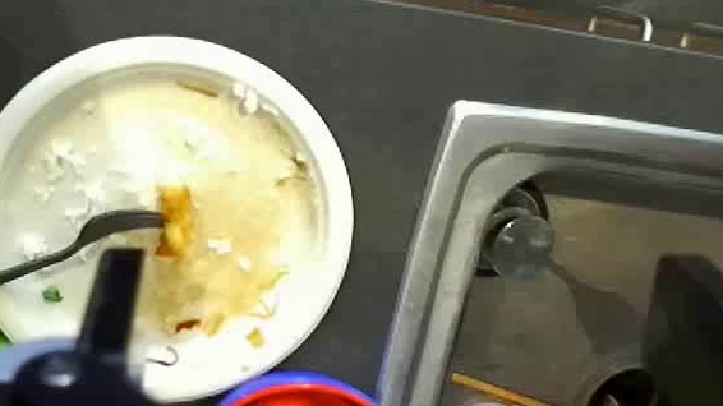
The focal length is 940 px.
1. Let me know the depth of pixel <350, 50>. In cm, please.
54.7 centimetres.
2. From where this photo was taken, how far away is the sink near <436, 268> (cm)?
59.7 centimetres.
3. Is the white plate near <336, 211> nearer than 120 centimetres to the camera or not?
Yes.
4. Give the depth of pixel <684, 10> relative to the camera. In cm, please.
150.1 centimetres.
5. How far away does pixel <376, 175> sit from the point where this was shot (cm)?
57.3 centimetres.
